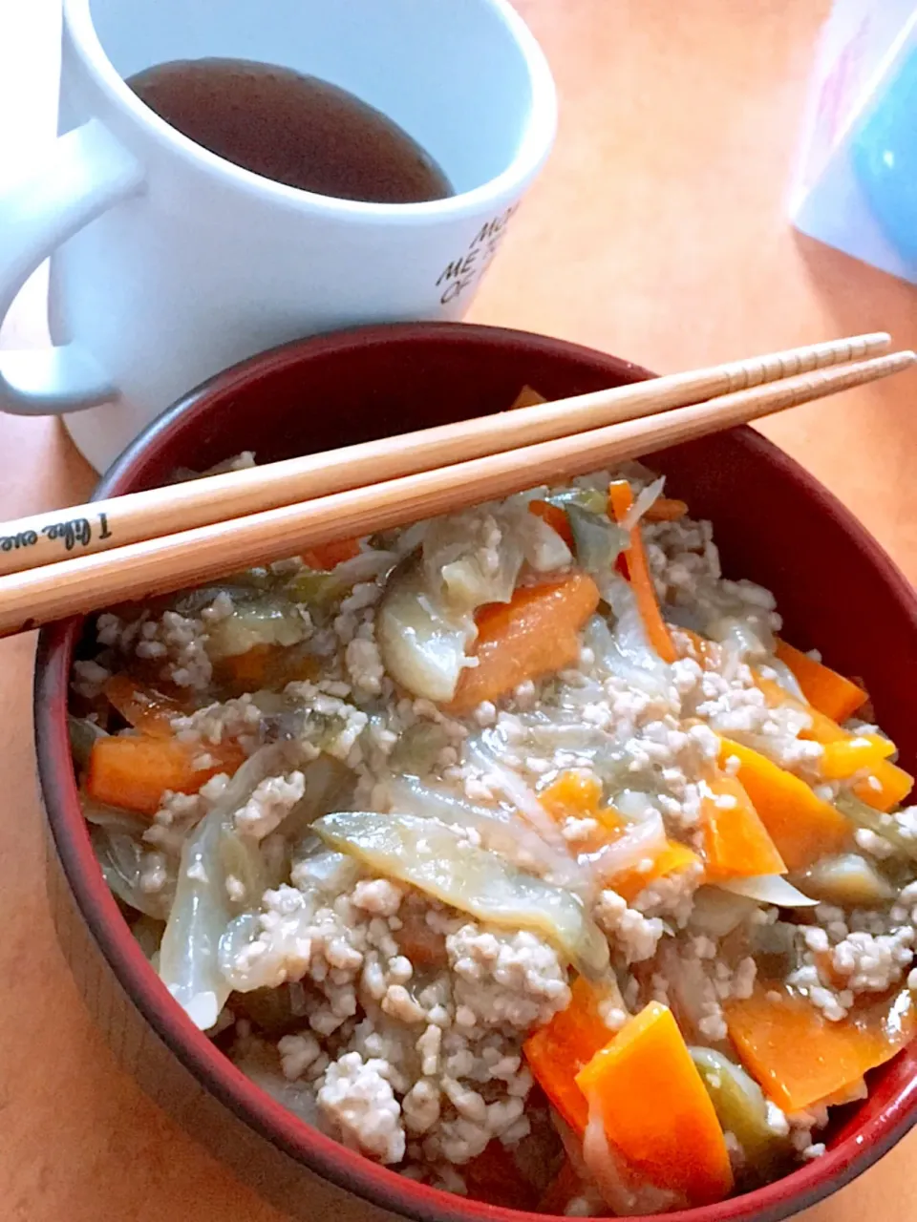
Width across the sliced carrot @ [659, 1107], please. about 1.6 centimetres
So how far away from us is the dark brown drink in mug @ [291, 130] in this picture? about 34.6 centimetres
